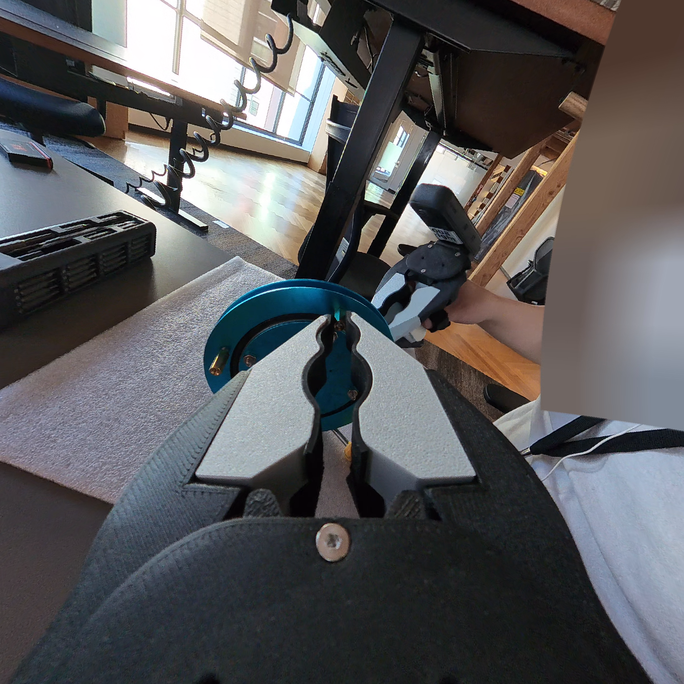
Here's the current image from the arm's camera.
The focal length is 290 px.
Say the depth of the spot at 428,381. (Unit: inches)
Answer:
3.6
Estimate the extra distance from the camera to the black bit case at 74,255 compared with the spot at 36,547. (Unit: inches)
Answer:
3.9
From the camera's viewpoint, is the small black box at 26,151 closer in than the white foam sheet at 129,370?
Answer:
No
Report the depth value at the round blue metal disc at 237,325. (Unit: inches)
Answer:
6.2
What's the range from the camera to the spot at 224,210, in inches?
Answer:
98.8
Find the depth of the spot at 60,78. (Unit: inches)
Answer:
38.0
